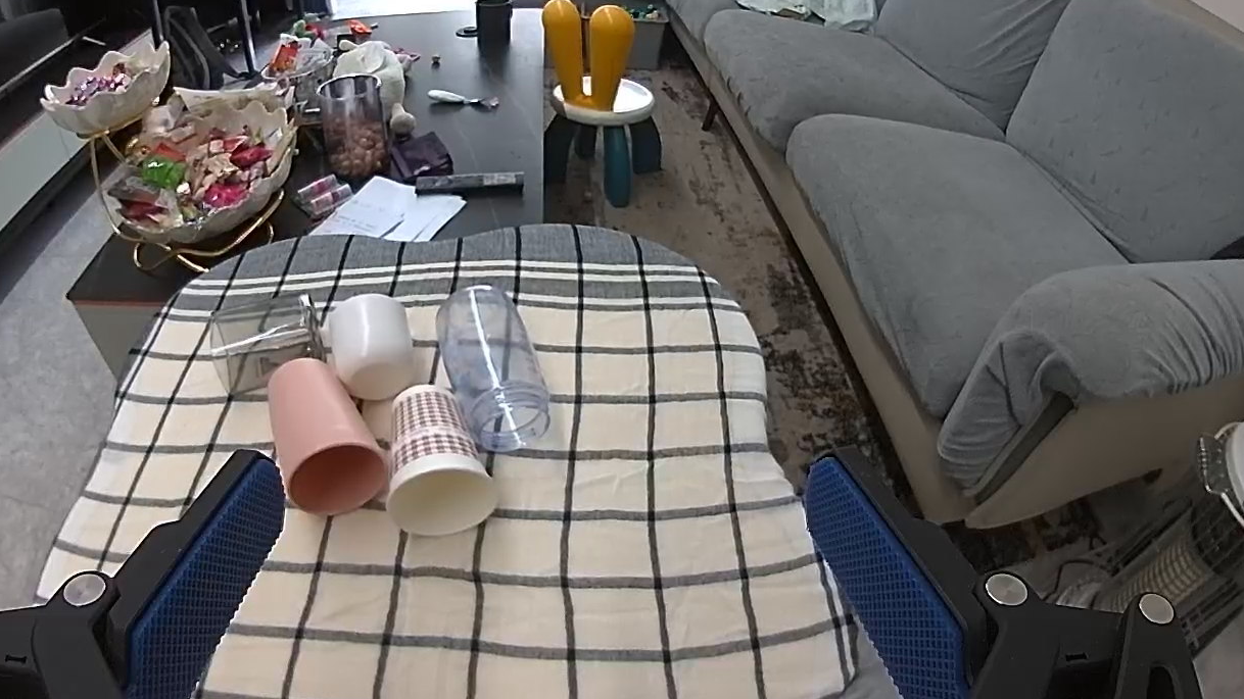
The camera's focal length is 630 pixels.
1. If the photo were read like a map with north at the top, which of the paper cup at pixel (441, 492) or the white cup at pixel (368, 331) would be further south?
the paper cup
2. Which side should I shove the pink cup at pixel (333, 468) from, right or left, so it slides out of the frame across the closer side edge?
right
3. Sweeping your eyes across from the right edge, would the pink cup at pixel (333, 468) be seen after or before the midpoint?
after
